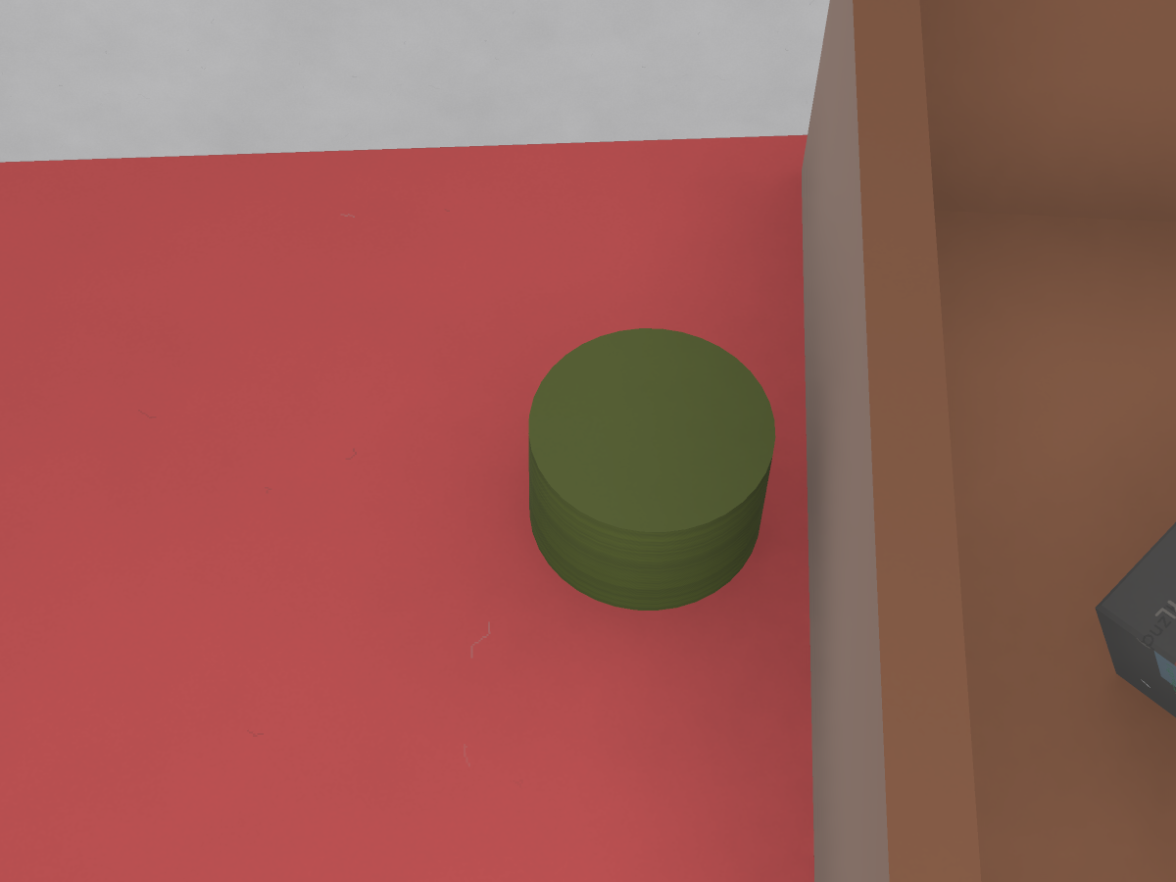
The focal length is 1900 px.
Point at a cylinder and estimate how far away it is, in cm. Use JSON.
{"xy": [649, 467], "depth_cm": 32.8}
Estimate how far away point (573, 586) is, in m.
0.345
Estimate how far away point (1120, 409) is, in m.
0.367
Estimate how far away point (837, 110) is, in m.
0.341
